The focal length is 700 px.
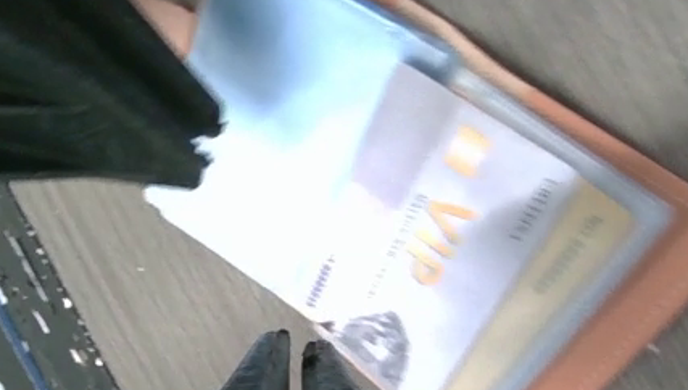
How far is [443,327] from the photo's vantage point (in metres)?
0.189

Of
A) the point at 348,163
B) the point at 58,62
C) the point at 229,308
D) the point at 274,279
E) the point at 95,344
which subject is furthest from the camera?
the point at 95,344

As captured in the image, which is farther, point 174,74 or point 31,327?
point 31,327

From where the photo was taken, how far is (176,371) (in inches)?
11.09

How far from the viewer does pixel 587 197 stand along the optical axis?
161 mm

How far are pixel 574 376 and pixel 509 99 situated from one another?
7.5cm

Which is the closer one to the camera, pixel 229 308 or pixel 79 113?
pixel 79 113

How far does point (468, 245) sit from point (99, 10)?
105 millimetres

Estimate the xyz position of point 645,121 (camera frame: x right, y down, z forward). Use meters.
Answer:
(0.067, -0.016, 0.162)

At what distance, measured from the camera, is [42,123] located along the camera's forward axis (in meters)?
0.169

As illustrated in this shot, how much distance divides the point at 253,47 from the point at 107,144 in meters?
0.053

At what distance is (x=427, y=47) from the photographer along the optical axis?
0.581 ft

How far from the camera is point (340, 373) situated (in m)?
0.118

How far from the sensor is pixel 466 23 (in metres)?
0.180

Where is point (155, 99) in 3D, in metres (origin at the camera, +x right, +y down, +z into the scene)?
(-0.046, -0.023, 0.169)

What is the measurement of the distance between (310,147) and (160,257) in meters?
0.099

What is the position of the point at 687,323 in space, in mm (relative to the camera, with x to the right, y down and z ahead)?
(81, 31, 167)

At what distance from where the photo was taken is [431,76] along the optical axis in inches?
6.97

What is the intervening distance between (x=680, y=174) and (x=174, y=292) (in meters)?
0.184

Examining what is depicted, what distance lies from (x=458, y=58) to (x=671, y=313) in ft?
0.260

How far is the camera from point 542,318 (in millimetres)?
174

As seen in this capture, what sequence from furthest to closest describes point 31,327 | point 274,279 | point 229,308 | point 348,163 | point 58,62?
point 31,327
point 229,308
point 274,279
point 348,163
point 58,62

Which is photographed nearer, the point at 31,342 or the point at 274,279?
the point at 274,279
